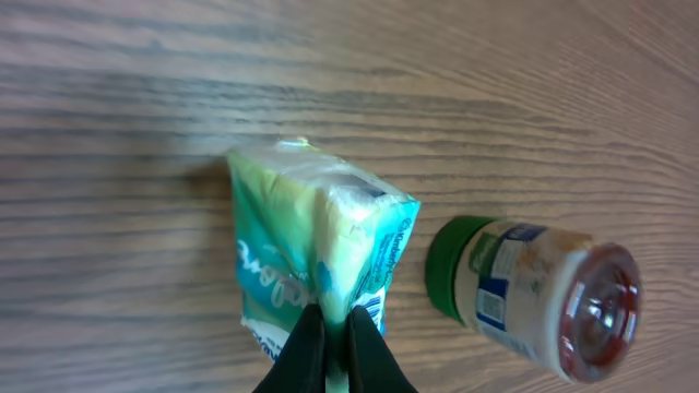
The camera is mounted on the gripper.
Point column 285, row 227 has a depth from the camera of 0.106 m.
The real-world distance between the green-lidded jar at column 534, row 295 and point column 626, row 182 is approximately 0.247 m.
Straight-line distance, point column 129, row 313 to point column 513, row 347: 0.167 m.
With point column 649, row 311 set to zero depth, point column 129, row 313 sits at -0.223 m.
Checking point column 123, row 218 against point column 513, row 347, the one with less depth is point column 123, row 218.
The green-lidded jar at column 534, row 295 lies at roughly 0.152 m from the camera.
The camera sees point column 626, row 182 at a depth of 0.319 m.
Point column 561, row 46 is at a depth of 0.259 m.
